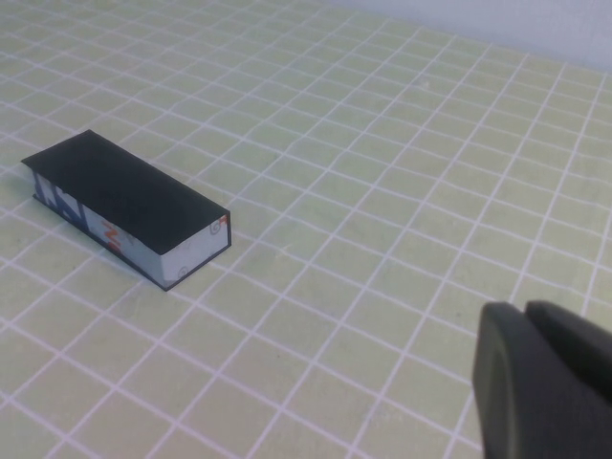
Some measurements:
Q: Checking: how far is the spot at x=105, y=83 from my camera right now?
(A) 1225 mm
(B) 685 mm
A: (B)
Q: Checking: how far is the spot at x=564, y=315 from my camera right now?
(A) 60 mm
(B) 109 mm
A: (B)
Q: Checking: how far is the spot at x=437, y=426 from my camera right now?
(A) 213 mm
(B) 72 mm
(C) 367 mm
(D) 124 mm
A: (C)
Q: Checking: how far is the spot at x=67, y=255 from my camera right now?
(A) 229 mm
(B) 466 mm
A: (B)
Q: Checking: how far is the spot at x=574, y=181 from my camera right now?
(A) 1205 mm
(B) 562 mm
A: (B)
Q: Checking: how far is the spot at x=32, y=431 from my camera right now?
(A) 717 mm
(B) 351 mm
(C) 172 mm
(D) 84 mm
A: (B)
